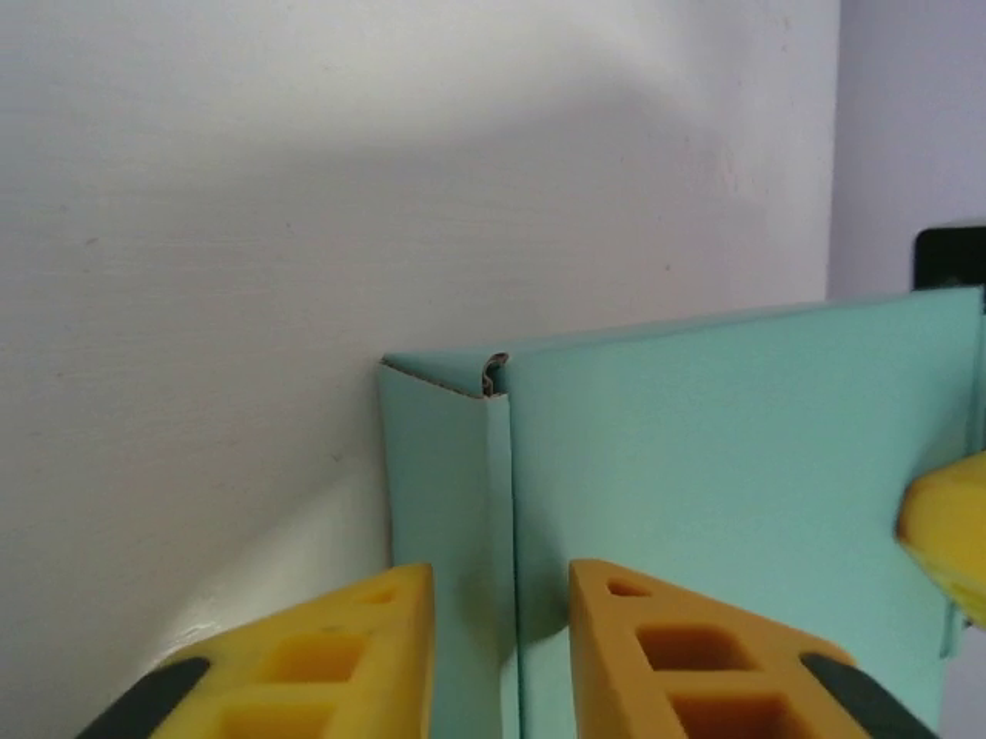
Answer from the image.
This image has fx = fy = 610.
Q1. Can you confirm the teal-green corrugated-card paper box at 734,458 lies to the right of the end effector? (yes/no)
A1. Yes.

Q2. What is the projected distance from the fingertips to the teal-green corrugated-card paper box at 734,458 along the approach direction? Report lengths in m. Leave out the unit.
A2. 0.027

